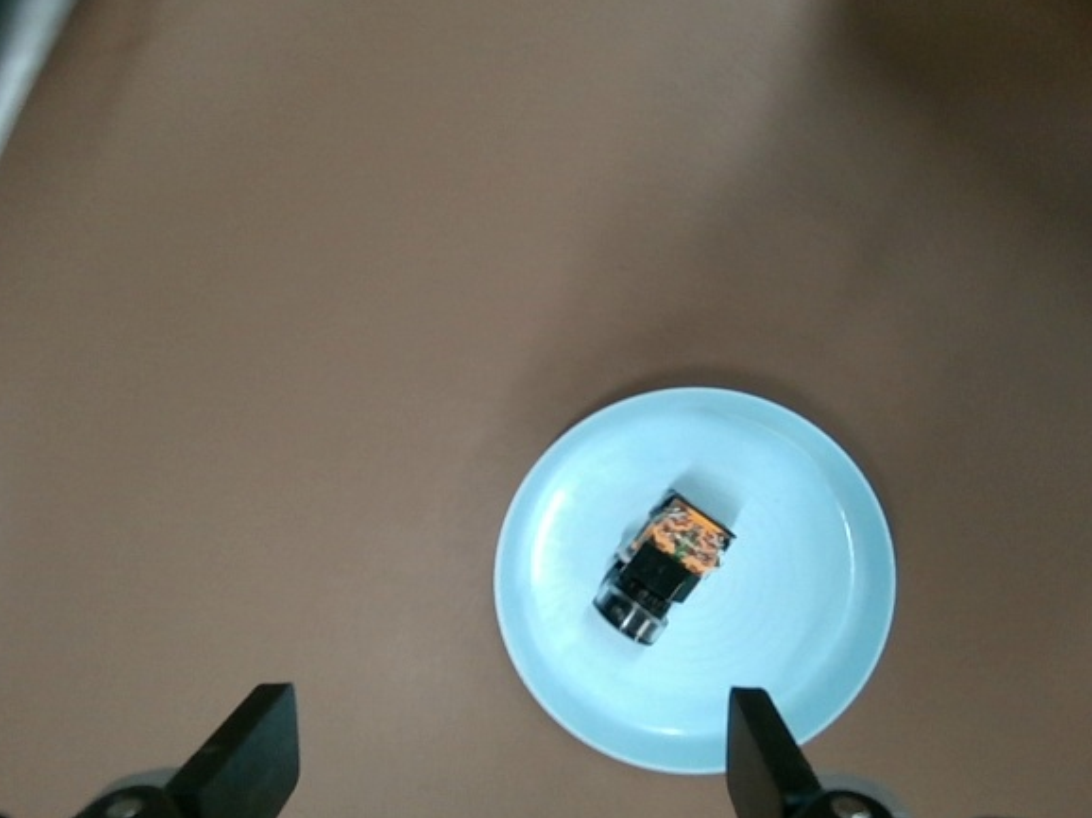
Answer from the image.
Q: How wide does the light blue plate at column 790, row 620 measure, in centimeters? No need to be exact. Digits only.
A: 19
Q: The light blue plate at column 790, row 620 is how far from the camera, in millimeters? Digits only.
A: 353
